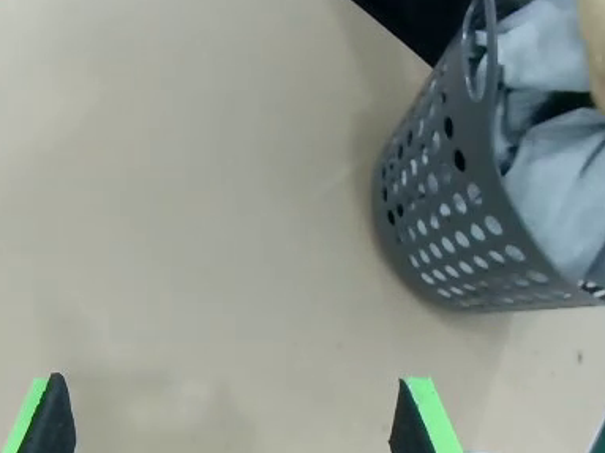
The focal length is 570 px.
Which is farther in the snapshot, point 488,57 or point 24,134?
point 24,134

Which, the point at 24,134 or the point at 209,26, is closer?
the point at 24,134

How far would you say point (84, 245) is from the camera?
428 mm

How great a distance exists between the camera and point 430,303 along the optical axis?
0.512 m

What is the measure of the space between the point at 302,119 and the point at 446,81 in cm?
19.5

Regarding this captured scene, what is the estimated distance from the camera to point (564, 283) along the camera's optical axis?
0.330 metres

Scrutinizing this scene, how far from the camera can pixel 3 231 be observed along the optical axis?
41.0 centimetres

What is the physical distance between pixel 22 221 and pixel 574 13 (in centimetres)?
42.8

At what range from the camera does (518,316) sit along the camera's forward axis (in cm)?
54.2

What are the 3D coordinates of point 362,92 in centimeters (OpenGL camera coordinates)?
(6.1, 13.3, -55.5)

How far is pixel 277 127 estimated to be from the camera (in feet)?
1.683

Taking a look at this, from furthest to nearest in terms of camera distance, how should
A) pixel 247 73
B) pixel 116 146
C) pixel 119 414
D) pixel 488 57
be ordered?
pixel 247 73 > pixel 116 146 > pixel 119 414 > pixel 488 57

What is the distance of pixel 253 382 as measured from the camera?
441 mm

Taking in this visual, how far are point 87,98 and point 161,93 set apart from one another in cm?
6.6

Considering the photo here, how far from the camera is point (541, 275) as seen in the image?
13.28 inches

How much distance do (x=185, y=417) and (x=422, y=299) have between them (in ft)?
0.768

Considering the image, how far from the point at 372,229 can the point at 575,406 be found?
11.64 inches

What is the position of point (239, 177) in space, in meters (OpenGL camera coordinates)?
(-0.054, 0.042, -0.487)

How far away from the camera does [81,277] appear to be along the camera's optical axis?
42.0 cm

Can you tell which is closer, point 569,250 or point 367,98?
point 569,250

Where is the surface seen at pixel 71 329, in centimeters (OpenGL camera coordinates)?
(-17.5, -7.9, -40.7)

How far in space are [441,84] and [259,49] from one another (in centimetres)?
23.0

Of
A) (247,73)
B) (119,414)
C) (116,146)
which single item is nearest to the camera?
(119,414)
